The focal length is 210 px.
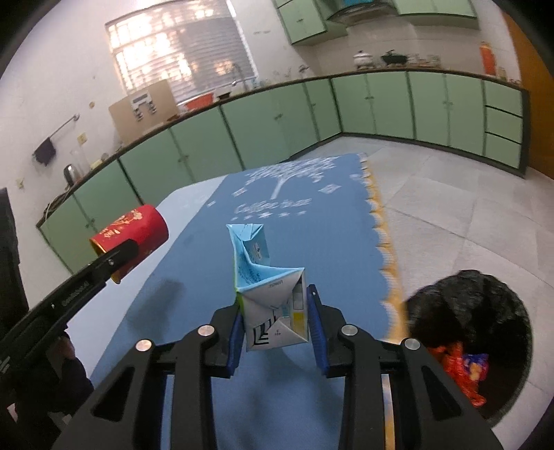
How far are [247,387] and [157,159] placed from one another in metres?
1.610

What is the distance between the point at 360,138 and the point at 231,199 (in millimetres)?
2250

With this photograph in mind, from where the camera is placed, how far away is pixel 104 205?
116.2 cm

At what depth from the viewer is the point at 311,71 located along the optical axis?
226.0 cm

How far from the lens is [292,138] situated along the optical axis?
1.916 m

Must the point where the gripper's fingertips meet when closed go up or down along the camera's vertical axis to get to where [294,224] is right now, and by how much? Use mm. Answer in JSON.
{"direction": "up", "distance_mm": 52}

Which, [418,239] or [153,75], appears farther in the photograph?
[153,75]

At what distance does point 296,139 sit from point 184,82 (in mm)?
1322

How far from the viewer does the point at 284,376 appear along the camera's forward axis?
138mm

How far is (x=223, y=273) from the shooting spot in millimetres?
252

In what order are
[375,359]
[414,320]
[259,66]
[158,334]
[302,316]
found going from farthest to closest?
[259,66] > [414,320] > [158,334] > [302,316] > [375,359]

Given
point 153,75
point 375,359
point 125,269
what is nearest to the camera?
point 375,359

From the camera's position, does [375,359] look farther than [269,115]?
No

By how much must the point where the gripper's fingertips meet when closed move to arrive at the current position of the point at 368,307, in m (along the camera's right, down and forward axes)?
(0.079, 0.026, 0.038)

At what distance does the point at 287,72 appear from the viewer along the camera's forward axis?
2094 millimetres

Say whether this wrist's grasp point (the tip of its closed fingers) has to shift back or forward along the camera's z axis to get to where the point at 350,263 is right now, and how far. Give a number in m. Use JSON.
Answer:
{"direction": "forward", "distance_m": 0.081}

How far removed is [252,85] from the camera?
1.972 m

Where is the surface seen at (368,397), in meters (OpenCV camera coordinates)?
(0.027, 0.049, 0.046)

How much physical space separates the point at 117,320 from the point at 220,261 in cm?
19.1

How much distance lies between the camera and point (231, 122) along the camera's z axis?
5.015 feet

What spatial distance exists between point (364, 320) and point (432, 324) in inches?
12.12

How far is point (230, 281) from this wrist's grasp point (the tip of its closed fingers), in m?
0.122

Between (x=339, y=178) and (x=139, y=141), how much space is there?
148.7 cm

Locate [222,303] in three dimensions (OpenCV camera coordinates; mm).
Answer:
(-58, 72, 214)

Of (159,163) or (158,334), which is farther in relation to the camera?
(159,163)

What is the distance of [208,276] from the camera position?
255 mm

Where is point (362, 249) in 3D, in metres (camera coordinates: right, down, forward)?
(0.093, 0.015, 0.221)
